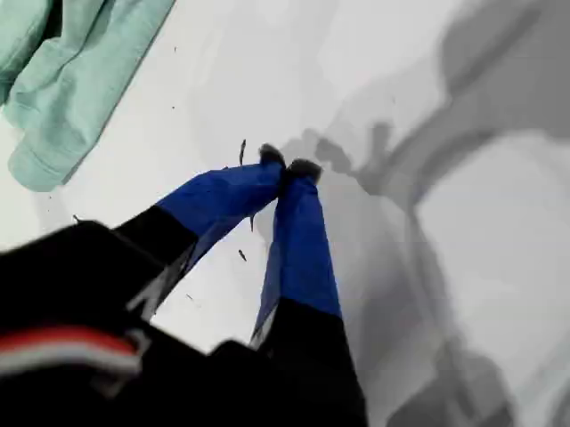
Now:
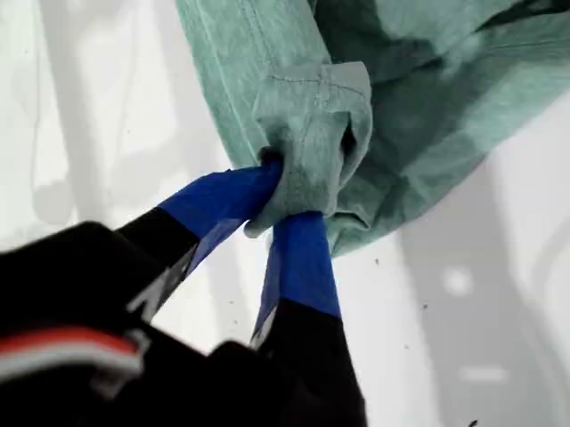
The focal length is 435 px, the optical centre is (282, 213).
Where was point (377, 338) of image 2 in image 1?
[143, 127]
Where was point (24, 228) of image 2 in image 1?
out of view
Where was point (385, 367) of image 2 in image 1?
[159, 158]
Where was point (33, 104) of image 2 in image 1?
out of view
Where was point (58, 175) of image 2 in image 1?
out of view
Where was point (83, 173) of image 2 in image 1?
out of view
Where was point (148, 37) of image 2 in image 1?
out of view
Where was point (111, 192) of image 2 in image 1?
out of view
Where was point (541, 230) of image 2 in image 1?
out of view
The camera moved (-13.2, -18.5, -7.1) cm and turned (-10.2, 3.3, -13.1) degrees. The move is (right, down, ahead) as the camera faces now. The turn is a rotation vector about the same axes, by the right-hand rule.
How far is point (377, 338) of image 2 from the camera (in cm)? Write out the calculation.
In image 1: (143, 127)
Lens distortion: small
Corrected for the turn = (143, 127) rotated by (10.2, -3.3, 13.1) degrees = (140, 5)
Shift in y = 5 − 338 = -333 px
Pixels from centre = 5 − 213 = -208 px
Depth = (focal length × move down − pixels from centre × move ahead) ÷ shift = (435 × (-18.5) − (-208) × (-7.1)) ÷ (-333) = (-8047.5 − 1476.8) ÷ (-333) = -9524.3 ÷ (-333) = 28.6 cm
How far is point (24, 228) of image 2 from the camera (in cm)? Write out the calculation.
In image 1: out of view, so can't triangulate
Estimated depth ≈ 51.8 cm
